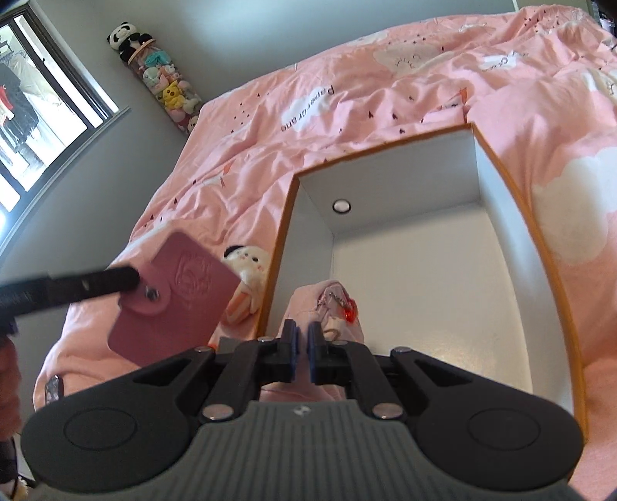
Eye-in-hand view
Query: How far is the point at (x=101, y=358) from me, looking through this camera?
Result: Approximately 31.0 centimeters.
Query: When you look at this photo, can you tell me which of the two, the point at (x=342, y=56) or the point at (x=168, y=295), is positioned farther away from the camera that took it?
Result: The point at (x=342, y=56).
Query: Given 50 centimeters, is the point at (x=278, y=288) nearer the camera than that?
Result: Yes.
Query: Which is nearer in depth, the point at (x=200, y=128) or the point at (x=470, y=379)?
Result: The point at (x=470, y=379).
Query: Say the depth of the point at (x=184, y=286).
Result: Approximately 19.8 centimeters.
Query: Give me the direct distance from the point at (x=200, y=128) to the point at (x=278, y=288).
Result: Approximately 99.1 centimeters.
